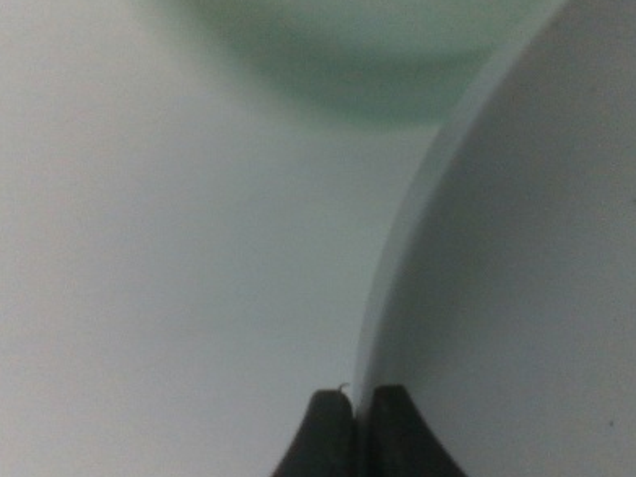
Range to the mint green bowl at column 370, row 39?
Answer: approximately 244 millimetres
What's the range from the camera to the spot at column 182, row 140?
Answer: approximately 240 millimetres
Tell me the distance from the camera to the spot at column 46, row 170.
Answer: approximately 235 millimetres
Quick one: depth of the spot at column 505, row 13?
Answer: approximately 249 millimetres
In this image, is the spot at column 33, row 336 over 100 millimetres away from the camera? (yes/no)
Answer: yes
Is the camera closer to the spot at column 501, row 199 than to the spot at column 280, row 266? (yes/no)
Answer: yes
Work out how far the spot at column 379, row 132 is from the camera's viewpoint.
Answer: approximately 249 millimetres
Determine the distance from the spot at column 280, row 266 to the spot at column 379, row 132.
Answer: approximately 56 millimetres
